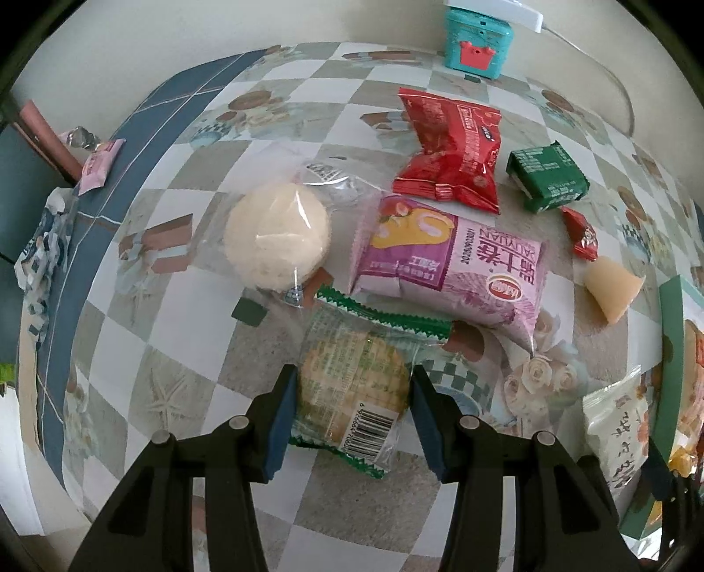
- please estimate depth for the red packet seen at (453,145)
[inches]
- Roughly 5.0 in from the viewpoint.
- please estimate depth for the green packet seen at (548,178)
[inches]
- Roughly 5.2 in from the viewpoint.
- please estimate depth for the pink packet seen at (449,268)
[inches]
- Roughly 4.3 in from the viewpoint.
- please estimate depth for the wrapped white bun seen at (277,238)
[inches]
- Roughly 4.2 in from the viewpoint.
- please estimate depth for the spot at pixel (527,253)
[inches]
- Roughly 4.3 in from the viewpoint.
